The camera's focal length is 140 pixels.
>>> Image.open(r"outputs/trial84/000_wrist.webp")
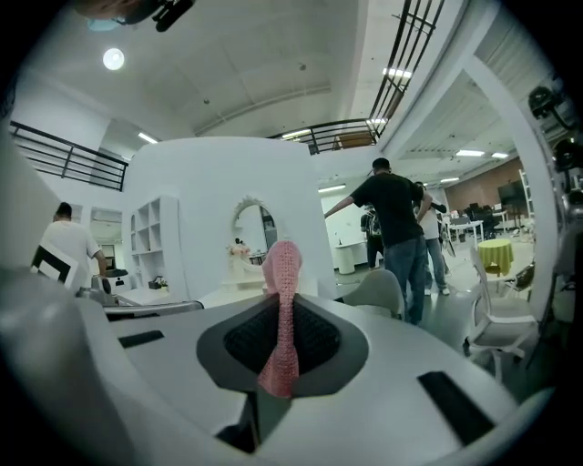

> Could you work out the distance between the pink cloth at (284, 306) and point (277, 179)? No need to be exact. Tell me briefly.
My estimate is 1.2 m.
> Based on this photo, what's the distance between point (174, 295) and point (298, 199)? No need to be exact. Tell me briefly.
Roughly 1.7 m in a straight line.
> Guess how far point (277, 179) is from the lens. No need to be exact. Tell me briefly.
That's 1.2 m.
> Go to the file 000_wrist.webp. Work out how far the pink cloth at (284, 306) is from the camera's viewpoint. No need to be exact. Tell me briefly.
The pink cloth at (284, 306) sits about 0.1 m away.
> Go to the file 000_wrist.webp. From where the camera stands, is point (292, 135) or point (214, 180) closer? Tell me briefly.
Point (214, 180), by the look of it.
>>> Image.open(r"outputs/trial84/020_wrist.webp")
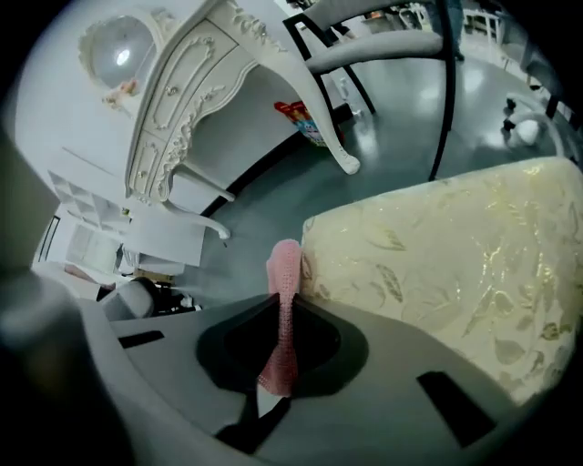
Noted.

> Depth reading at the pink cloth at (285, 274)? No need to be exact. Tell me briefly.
It's 0.1 m away.
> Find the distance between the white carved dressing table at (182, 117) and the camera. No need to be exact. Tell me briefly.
The camera is 0.3 m from the white carved dressing table at (182, 117).
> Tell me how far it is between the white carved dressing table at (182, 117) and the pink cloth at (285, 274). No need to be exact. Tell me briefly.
Around 0.5 m.
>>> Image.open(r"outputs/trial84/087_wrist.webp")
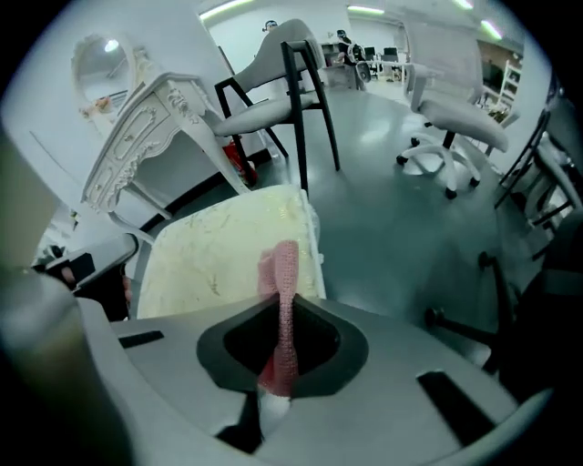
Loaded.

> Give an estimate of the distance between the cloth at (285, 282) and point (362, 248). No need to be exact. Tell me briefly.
Roughly 0.5 m.
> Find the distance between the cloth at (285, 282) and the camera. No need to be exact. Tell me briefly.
Roughly 0.1 m from the viewpoint.
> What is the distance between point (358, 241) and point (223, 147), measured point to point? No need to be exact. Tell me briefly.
About 0.9 m.
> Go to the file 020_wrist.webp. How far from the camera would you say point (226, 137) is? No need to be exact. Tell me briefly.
Approximately 0.8 m.
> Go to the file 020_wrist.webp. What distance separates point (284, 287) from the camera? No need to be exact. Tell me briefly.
0.1 m or so.
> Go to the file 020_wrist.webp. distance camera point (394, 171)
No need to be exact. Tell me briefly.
The depth is 0.5 m.
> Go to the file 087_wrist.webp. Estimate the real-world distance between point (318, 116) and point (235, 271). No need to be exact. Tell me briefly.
They're about 1.7 m apart.
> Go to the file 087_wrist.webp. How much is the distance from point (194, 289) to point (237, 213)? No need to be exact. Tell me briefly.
About 0.1 m.
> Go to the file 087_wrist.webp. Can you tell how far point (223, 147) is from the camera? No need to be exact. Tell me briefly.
Depth: 0.7 m.
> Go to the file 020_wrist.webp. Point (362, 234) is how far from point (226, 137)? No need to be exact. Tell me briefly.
Best guess: 1.0 m.
